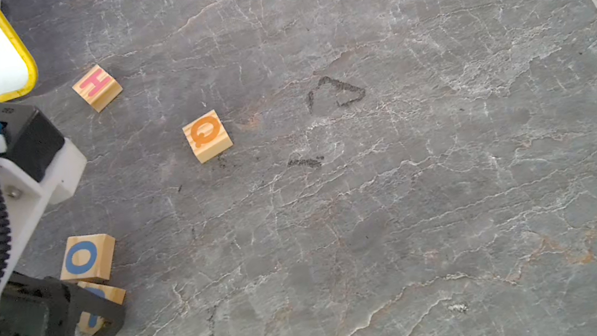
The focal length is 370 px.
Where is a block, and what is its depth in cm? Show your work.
Position in the image: (206, 134)
Endpoints: (197, 119), (218, 154)
Apparent size = √((218 − 197)² + (154 − 119)²) = 41 px
Real size ≈ 3.3 cm
Distance from the camera = focal length × real size ÷ apparent size = 370 × 3.3 ÷ 41 = 29.8 cm
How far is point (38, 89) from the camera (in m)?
0.36
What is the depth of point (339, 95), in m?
0.32
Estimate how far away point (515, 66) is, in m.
0.31
